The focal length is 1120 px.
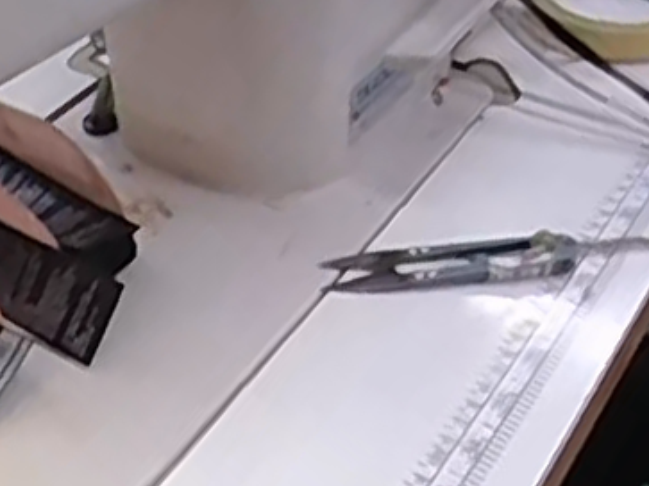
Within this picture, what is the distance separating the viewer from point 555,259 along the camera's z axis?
1.509ft

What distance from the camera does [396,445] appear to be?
15.83 inches

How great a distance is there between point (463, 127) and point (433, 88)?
0.105 feet

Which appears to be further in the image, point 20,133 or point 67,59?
point 67,59

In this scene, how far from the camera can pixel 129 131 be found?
52.0 centimetres

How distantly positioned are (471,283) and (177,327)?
11.9 cm

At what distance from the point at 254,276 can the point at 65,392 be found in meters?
0.09

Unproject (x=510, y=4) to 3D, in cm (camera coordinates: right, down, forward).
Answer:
(8.9, -11.5, 54.3)

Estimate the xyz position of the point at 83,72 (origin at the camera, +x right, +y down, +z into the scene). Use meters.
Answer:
(-0.127, -0.090, 0.580)

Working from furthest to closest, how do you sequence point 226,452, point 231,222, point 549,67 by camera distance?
point 549,67 → point 231,222 → point 226,452

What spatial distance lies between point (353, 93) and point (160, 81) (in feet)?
0.28

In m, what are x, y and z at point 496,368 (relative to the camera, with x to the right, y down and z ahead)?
(0.064, 0.047, 0.429)

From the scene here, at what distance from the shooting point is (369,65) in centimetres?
49.4

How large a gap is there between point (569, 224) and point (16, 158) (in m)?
0.25

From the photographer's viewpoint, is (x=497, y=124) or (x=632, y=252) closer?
(x=632, y=252)

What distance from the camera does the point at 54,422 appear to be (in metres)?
0.41

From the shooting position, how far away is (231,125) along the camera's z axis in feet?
1.60

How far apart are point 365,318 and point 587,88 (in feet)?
0.55

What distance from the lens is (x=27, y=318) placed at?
439mm

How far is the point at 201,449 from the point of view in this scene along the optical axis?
40.1 cm

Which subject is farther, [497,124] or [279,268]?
[497,124]

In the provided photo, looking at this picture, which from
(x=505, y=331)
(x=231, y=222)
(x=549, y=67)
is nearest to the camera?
(x=505, y=331)

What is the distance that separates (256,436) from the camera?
15.94 inches
